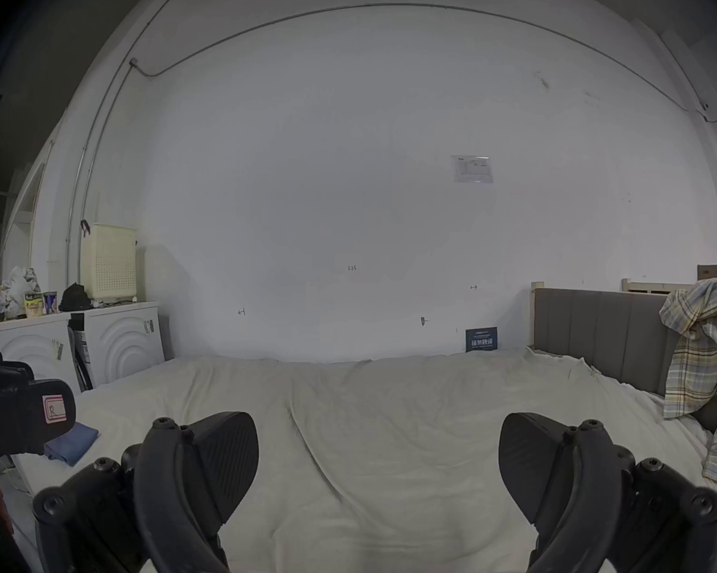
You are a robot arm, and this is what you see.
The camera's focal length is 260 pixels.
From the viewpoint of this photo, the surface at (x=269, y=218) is 1.3 m away.
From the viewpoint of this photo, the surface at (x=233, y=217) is 1.3 m away.
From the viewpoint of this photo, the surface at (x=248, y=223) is 1.3 m away.
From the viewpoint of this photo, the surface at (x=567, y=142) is 1.1 m away.
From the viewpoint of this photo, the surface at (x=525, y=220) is 1.2 m away.
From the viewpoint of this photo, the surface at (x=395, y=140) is 1.2 m away.
